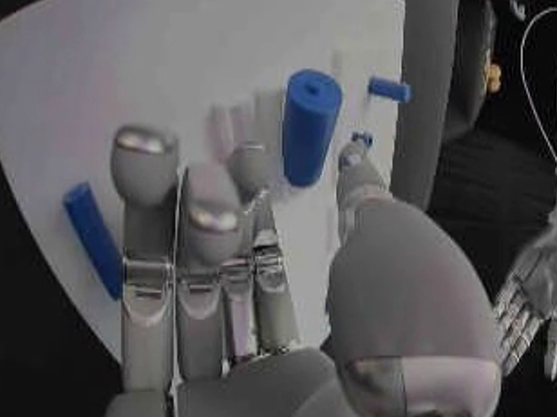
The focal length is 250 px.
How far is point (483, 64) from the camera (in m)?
1.126
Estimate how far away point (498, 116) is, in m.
2.565
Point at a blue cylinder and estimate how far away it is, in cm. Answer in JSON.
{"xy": [313, 101], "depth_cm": 13.8}
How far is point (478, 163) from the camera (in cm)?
209.1
